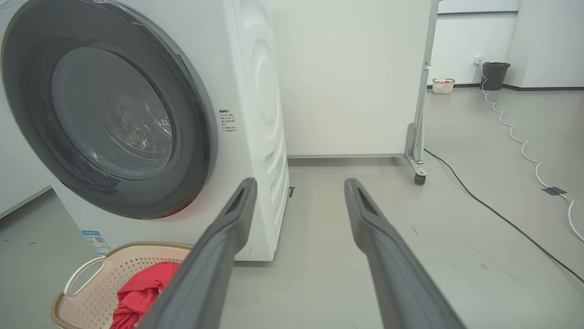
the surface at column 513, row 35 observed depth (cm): 248.0
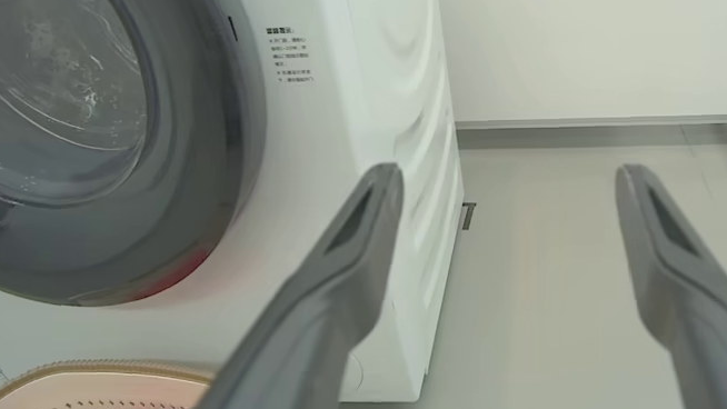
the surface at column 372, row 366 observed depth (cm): 62.2
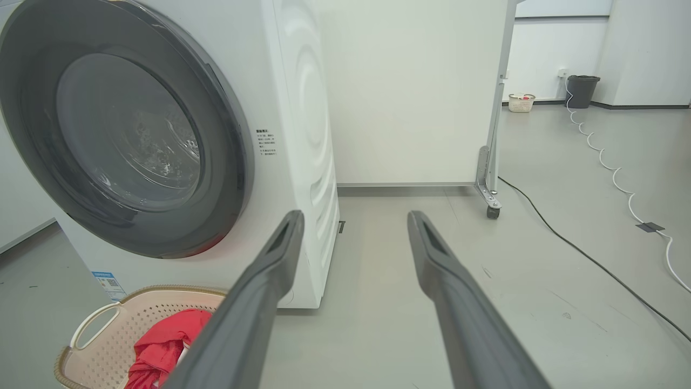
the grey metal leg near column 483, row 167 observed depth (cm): 108.2
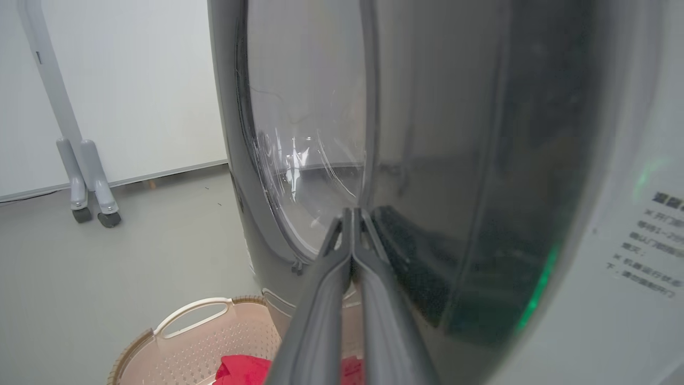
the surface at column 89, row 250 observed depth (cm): 68.7
